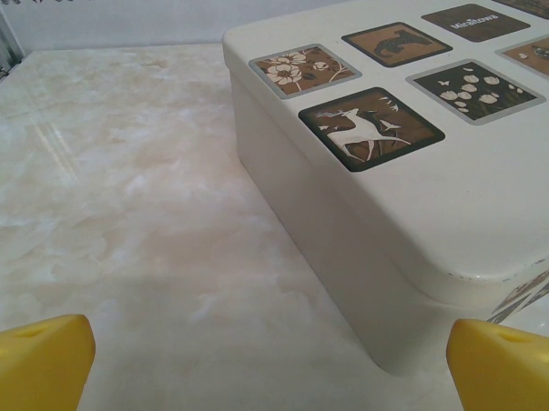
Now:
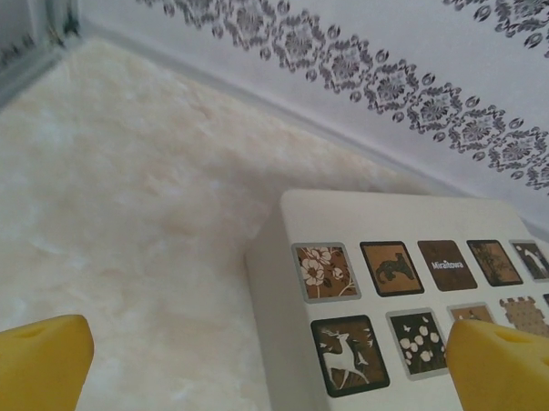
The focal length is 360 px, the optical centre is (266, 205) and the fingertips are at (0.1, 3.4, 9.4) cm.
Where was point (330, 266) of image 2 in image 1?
[307, 64]
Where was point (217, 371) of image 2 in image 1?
[241, 275]
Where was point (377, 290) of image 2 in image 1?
[382, 64]
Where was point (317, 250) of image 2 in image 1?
[284, 57]
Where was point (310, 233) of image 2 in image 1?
[269, 47]
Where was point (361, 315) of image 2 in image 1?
[370, 89]
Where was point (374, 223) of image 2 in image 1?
[354, 19]
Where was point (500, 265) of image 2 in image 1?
out of view
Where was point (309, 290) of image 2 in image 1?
[285, 88]
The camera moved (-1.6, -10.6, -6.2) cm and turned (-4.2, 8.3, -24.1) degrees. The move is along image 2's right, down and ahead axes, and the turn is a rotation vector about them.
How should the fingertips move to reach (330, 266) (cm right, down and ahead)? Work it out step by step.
In image 1: (307, 64)
Lens distortion: small
With the camera's turn undone = (307, 64) rotated by (4.2, -8.3, 24.1) degrees = (317, 55)
Parallax in y = 55 - 266 = -211 px
Pixels from centre = 55 - 205 = -150 px
Depth = (focal length × move down - pixels from centre × move ahead) / parallax = (360 × (-10.6) - (-150) × (-6.2)) / (-211) = (-3816 - 930) / (-211) = -4746 / (-211) = 22.5 cm
Right of the camera = (x - centre x) × depth / focal length = (330 - 266) × 22.5 / 360 = 4.0 cm
Down from the camera = (y - centre y) × depth / focal length = (266 - 205) × 22.5 / 360 = 3.8 cm
Offset = (right, down, depth) - fingertips = (4.0, 3.8, 22.5) - (0.1, 3.4, 9.4) = (3.9, 0.4, 13.1) cm
Is that point where the fingertips would close? no
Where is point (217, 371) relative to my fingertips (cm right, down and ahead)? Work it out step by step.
In image 1: (241, 275)
Lens distortion: small
With the camera's turn undone = (241, 275) rotated by (4.2, -8.3, 24.1) degrees = (168, 223)
Parallax in y = 223 - 371 = -148 px
Pixels from centre = 223 - 205 = 18 px
Depth = (focal length × move down - pixels from centre × move ahead) / parallax = (360 × (-10.6) - 18 × (-6.2)) / (-148) = (-3816 - (-111.6)) / (-148) = -3704.4 / (-148) = 25.0 cm
Right of the camera ≈ -3.5 cm
Down from the camera ≈ 11.7 cm
Offset = (right, down, depth) - fingertips = (-3.5, 11.7, 25.0) - (0.1, 3.4, 9.4) = (-3.6, 8.3, 15.6) cm
Is that point where the fingertips would close? no
